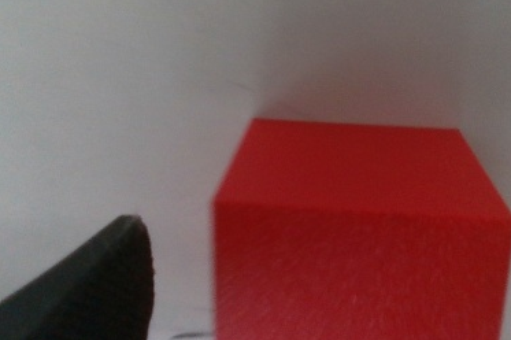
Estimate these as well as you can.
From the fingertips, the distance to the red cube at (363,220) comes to 0.023m.
